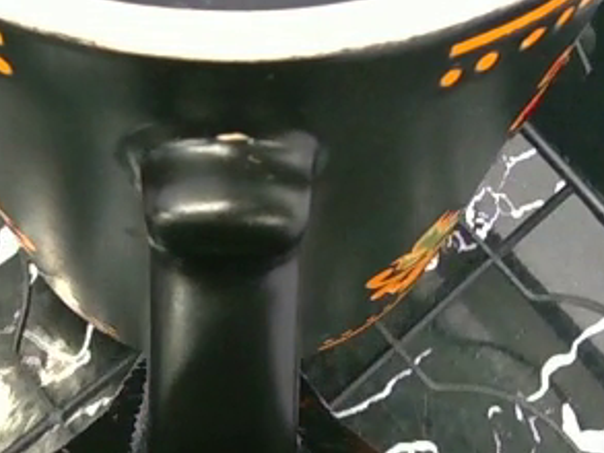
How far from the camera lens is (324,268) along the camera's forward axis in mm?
115

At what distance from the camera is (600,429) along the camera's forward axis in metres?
0.220

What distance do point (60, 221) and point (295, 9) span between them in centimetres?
5.0

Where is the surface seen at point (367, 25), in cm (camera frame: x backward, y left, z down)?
(-7.2, -0.6, -1.7)

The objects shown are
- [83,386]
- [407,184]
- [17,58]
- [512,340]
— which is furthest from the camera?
[512,340]

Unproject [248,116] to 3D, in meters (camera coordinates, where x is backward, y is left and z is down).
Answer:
(-0.077, 0.005, -0.010)

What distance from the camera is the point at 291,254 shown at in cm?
9.0

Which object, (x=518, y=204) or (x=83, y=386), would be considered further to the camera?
(x=518, y=204)

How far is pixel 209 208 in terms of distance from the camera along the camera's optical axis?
8.0 centimetres

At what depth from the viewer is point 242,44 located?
0.070 meters

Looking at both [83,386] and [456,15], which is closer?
[456,15]

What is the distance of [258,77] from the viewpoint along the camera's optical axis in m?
0.072

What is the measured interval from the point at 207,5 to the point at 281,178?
0.73 inches

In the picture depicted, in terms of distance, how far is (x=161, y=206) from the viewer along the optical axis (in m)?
0.081

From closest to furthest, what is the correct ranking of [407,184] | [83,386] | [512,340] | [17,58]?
[17,58] → [407,184] → [83,386] → [512,340]

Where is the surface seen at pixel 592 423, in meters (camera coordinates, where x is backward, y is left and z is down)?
(-0.220, -0.077, 0.053)

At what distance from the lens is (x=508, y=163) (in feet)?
0.791

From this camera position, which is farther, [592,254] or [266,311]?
[592,254]

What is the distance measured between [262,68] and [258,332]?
0.105 ft

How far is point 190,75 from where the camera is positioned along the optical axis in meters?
0.071

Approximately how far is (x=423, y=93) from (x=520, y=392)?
0.513ft

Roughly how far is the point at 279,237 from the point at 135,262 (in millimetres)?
33

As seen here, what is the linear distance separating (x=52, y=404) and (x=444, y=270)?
11.1cm
